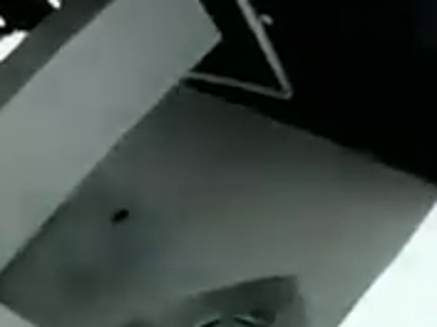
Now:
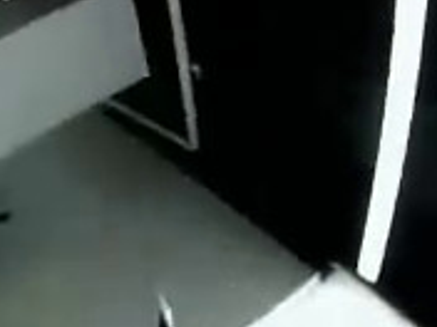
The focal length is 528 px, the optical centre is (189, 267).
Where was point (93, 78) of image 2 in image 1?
[168, 57]
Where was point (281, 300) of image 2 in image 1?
[416, 226]
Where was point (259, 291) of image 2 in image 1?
[392, 221]
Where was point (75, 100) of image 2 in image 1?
[159, 84]
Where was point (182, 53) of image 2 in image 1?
[248, 10]
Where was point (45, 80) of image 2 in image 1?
[124, 73]
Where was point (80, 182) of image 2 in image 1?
[189, 161]
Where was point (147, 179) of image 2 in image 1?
[253, 140]
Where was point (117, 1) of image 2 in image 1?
out of view
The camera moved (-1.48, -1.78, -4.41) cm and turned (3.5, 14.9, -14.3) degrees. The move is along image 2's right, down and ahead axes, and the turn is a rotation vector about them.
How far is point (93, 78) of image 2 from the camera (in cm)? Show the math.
Same point in image 1: (168, 57)
Lens distortion: too large to triangulate
Depth by eye ≈ 315.1 cm
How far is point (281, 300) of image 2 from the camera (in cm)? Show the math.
Same point in image 1: (416, 226)
Lens distortion: too large to triangulate
Depth by eye ≈ 301.1 cm
